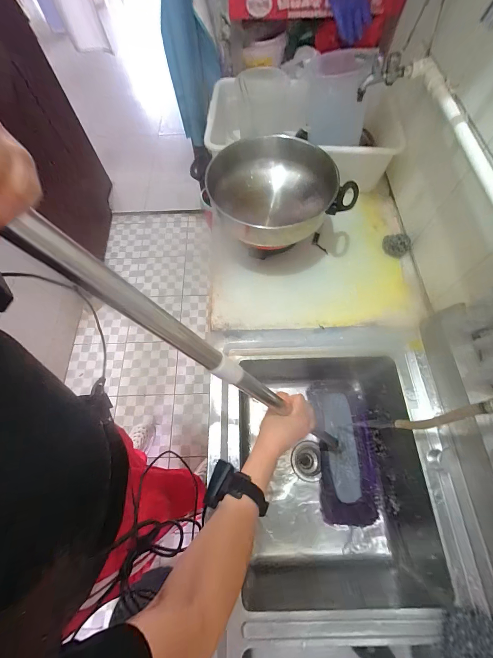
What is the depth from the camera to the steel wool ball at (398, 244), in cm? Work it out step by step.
Edges: (381, 246), (411, 246)
Physical span across the line of sight ~ 8.9 cm
Span in pixels = 411 - 381 = 30 px
Focal length ~ 280 px
Depth = focal length * physical span / span in pixels = 280 * 8.9 / 30 = 83.1 cm
